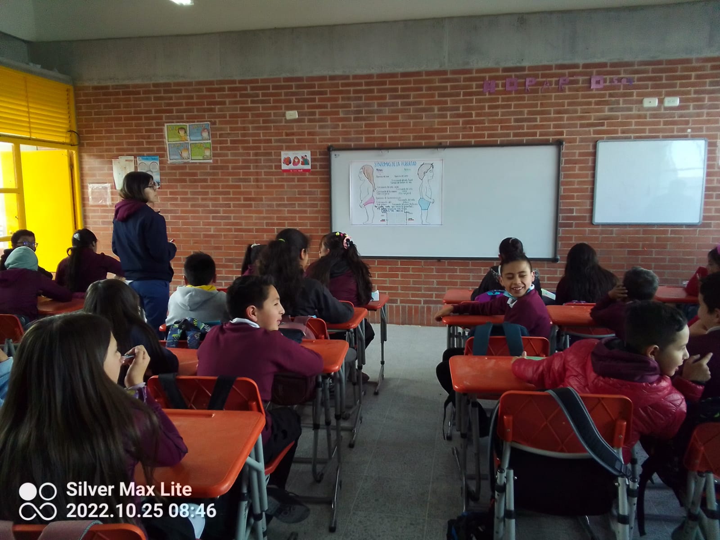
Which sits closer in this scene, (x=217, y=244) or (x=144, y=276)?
(x=144, y=276)

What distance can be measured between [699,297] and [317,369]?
5.22 feet

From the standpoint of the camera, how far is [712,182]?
458 centimetres

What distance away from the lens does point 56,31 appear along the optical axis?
5.32 m

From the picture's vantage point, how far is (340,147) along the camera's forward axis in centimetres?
511

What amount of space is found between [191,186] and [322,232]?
1.54m

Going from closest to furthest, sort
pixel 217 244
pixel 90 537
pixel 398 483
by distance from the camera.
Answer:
pixel 90 537 → pixel 398 483 → pixel 217 244

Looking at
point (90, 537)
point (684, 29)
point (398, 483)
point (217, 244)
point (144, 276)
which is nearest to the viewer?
point (90, 537)

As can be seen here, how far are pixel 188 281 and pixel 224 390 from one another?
1.33 meters

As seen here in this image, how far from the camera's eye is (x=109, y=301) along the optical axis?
1874 millimetres

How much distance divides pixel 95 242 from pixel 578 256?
11.9 ft

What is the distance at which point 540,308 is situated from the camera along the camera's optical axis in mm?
2498

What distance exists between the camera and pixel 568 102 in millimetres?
4699

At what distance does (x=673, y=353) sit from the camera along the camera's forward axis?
1603mm

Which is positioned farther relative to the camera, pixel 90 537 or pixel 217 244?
pixel 217 244

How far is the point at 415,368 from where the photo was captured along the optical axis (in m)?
4.02

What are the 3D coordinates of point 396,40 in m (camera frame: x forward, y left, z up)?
(4.87, -0.35, 2.23)

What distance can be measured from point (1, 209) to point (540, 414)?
572 centimetres

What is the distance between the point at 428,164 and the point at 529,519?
11.7ft

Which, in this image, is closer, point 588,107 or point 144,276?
point 144,276

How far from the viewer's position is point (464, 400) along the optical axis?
210 centimetres

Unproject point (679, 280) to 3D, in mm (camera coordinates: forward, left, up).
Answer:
(4758, -3030, -96)

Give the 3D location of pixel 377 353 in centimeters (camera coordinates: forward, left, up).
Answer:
(441, -15, -74)
